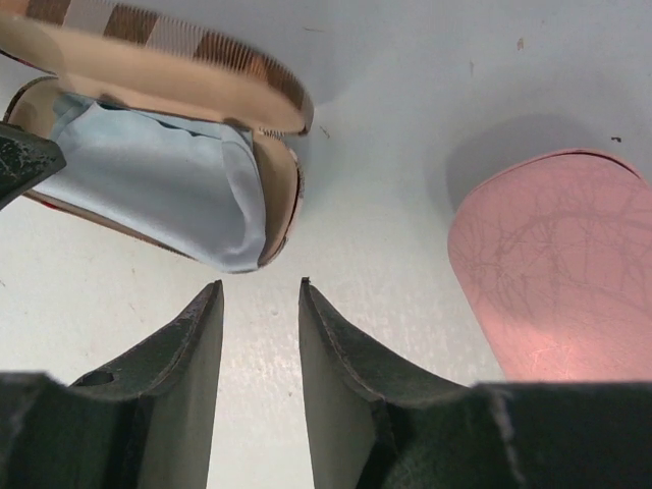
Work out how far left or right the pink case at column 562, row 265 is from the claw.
9.3 centimeters right
